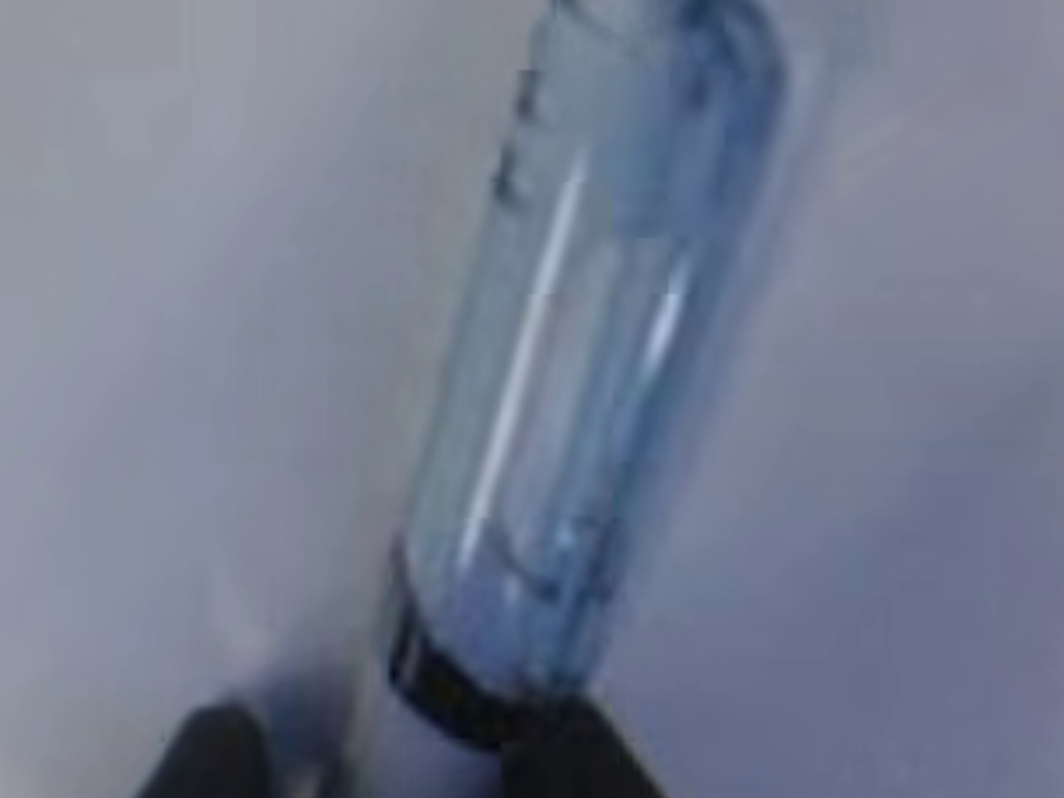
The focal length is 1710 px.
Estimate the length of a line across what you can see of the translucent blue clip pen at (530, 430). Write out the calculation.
Actual span: about 1.5 cm
Opposite edges: (440, 404), (659, 468)
Apparent span = sqrt((659 - 440)^2 + (468 - 404)^2) = 228 px
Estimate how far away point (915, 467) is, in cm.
11.3
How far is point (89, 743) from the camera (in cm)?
12.2
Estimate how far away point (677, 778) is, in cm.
12.0
